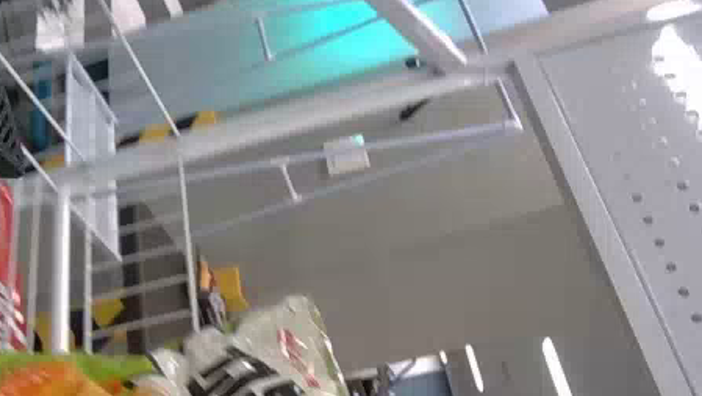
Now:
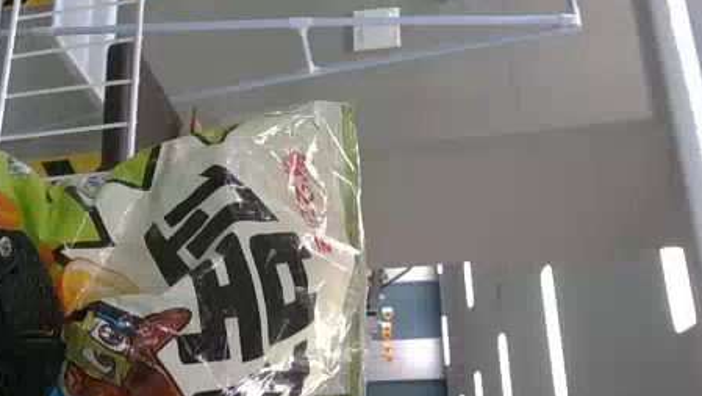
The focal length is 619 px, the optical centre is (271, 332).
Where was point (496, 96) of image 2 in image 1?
[463, 197]
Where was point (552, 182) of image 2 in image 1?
[530, 263]
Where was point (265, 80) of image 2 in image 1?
[255, 214]
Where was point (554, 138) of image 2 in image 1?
[522, 225]
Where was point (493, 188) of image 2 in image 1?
[477, 276]
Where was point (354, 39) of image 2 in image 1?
[327, 166]
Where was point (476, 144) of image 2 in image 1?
[453, 241]
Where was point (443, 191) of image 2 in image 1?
[432, 286]
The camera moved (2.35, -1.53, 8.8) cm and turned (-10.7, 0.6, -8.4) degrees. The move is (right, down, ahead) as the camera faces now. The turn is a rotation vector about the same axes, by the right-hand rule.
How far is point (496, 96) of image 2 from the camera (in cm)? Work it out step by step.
Match in image 1: (463, 197)
Lens distortion: small
With the camera's turn undone = (463, 197) rotated by (10.7, -0.6, 8.4) degrees = (494, 102)
Parallax in y = 102 - 96 = 6 px, too small to triangulate
Estimated depth ≈ 143.2 cm
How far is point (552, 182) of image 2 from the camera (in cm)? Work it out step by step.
Match in image 1: (530, 263)
Lens distortion: small
With the camera's turn undone = (530, 263) rotated by (10.7, -0.6, 8.4) degrees = (547, 183)
Parallax in x = 547 - 552 = -5 px, too small to triangulate
Estimated depth ≈ 160.2 cm
